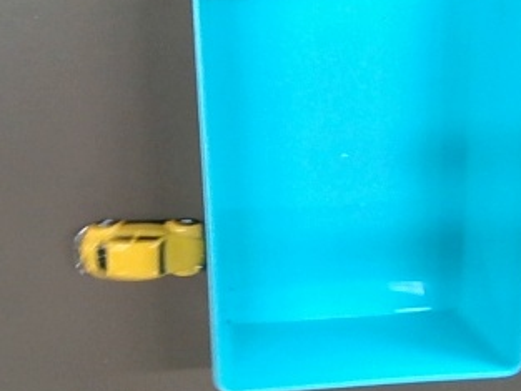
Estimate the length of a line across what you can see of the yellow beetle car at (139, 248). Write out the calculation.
True span ≈ 4.8 cm
Edge pixels: (139, 222), (139, 280)
Apparent span = 280 − 222 = 58 px
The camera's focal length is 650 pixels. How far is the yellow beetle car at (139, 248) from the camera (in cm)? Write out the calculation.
Distance = focal length × true span ÷ apparent span = 650 × 4.8 ÷ 58 = 53.8 cm
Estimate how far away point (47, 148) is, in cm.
53.9
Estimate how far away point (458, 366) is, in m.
0.489
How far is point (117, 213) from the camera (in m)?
0.553
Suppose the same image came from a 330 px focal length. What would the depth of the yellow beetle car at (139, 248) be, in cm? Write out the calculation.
Distance = focal length × true span ÷ apparent span = 330 × 4.8 ÷ 58 = 27.3 cm
